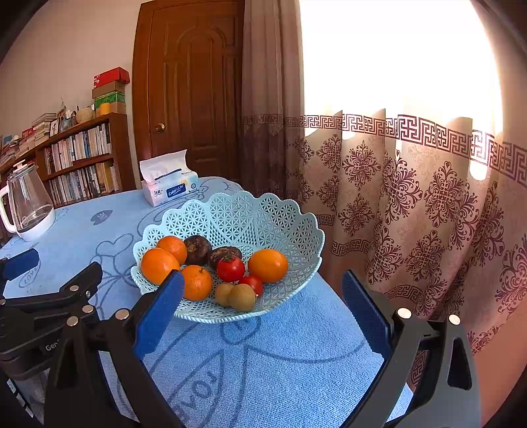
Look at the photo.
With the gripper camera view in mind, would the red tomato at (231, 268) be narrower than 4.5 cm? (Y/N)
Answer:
Y
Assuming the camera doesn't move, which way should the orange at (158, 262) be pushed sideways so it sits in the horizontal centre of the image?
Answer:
right
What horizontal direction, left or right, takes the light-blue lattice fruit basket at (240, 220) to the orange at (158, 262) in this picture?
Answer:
left
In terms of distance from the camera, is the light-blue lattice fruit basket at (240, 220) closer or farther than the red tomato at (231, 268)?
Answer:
farther
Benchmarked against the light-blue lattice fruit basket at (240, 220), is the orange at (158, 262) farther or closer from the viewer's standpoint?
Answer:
closer
